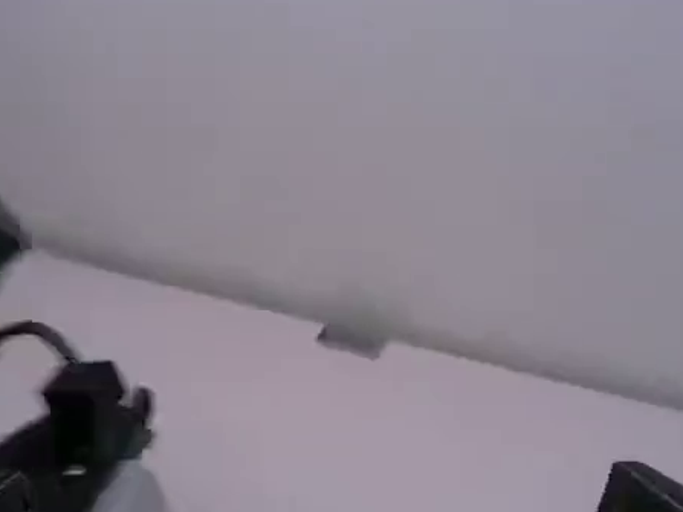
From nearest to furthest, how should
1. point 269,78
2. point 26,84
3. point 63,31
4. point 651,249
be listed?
point 651,249 → point 269,78 → point 63,31 → point 26,84

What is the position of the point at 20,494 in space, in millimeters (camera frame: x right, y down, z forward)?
(-50, 37, 90)

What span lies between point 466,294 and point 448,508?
0.204m

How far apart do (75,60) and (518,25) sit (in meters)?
0.425

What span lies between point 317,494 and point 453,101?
0.324m

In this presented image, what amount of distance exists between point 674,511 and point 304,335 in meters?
0.539

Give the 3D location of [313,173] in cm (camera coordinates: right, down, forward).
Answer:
(-2.6, -7.7, 56.6)

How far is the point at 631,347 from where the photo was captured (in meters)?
0.537

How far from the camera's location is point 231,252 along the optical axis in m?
0.655

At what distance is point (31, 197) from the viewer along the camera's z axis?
72.8cm

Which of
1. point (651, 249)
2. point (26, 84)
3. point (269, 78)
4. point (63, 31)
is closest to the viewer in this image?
point (651, 249)

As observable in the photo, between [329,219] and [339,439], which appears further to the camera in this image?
[329,219]

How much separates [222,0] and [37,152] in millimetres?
318

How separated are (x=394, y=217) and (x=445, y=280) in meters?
0.077

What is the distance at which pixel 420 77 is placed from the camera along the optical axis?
48.6 cm

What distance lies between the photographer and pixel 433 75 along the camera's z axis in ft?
1.582

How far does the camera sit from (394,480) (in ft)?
1.502

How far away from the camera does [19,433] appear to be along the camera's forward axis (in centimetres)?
23.9

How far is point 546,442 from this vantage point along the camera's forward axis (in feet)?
1.611

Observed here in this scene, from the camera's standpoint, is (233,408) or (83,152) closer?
(233,408)

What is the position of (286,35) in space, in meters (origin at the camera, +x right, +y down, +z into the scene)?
(-0.047, -0.185, 0.509)

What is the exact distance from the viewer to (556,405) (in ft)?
1.727

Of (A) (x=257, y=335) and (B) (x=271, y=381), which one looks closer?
(B) (x=271, y=381)
